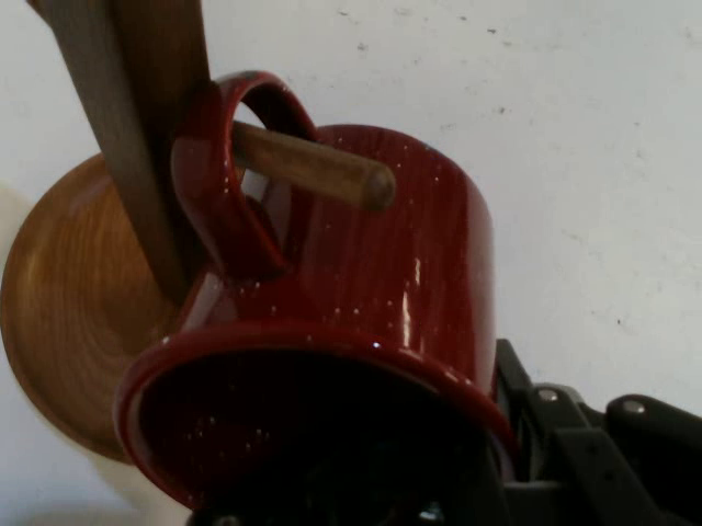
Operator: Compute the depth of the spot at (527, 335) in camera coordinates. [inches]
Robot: 11.9in
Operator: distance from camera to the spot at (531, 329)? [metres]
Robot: 0.305m
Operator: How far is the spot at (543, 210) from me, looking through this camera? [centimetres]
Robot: 33.1cm
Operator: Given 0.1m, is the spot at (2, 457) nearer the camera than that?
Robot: No
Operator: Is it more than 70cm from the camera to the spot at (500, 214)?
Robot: No
